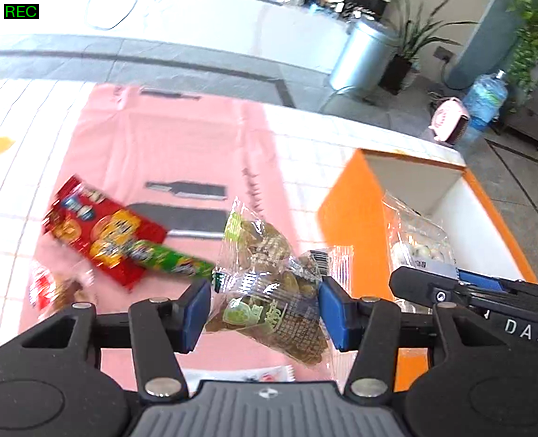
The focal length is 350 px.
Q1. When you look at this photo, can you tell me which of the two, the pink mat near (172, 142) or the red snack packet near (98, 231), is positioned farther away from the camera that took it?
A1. The pink mat

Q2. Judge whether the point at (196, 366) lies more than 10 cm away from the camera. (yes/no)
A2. Yes

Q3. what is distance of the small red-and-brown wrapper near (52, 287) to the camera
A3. 25.7 cm

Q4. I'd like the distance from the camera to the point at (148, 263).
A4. 32.1 cm

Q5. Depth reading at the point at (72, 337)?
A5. 7.3 cm

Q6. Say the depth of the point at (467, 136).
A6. 208.2 cm

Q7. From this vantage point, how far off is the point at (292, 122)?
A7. 59.5 cm

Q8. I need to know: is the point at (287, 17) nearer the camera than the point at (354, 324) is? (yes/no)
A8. No

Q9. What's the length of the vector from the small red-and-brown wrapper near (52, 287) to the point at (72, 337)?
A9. 23.1 cm

